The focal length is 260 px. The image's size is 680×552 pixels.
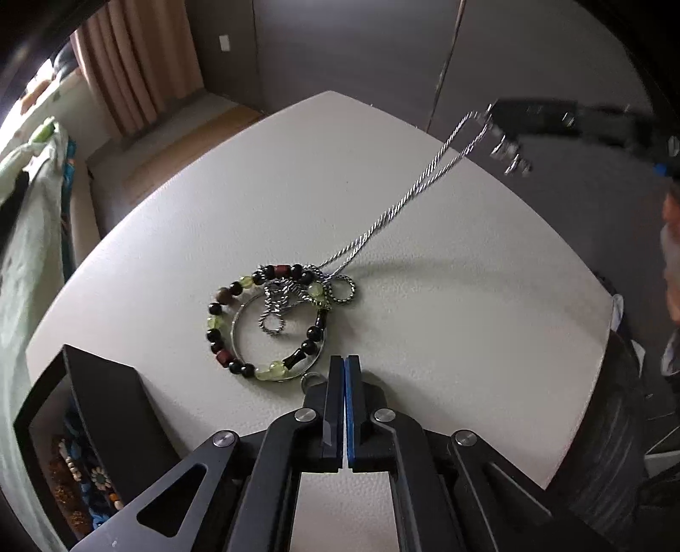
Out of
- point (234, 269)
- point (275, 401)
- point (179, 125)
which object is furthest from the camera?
point (179, 125)

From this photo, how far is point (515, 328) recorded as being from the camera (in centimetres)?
13.3

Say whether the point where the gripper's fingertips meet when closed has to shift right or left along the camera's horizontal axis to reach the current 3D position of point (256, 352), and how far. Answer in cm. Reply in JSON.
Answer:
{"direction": "left", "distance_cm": 4.3}

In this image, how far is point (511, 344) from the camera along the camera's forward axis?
0.129 metres

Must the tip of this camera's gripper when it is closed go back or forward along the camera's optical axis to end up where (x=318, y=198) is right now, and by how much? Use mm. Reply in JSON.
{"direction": "forward", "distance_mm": 33}

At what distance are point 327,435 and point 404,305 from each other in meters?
0.086

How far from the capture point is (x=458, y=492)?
0.049 metres

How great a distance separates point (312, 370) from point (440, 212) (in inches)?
5.07

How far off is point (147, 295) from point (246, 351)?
80mm

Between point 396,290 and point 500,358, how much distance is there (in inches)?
2.87

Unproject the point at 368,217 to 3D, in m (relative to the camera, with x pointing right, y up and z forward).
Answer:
(0.017, 0.049, 0.159)

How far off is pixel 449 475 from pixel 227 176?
0.710 ft

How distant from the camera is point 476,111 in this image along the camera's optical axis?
1.267ft

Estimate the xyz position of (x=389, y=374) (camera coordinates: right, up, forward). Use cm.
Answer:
(2.4, -3.9, 12.4)

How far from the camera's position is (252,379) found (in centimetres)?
12.1

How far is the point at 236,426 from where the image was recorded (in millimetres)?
111

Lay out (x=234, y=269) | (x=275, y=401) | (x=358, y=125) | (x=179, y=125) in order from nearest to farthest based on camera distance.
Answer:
(x=275, y=401) < (x=234, y=269) < (x=358, y=125) < (x=179, y=125)

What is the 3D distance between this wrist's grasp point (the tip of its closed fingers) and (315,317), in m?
0.027

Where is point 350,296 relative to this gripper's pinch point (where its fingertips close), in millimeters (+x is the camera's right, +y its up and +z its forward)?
(5, 34, 7)

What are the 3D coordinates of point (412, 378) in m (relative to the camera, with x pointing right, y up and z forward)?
(0.035, -0.042, 0.123)

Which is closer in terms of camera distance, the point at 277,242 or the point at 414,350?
the point at 414,350

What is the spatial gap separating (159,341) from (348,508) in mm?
136

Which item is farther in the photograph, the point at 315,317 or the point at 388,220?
the point at 388,220

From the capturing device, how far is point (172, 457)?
0.287 feet

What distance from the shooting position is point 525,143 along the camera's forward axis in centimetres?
35.7

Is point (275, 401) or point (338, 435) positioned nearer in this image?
point (338, 435)

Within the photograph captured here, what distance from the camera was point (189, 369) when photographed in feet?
0.392
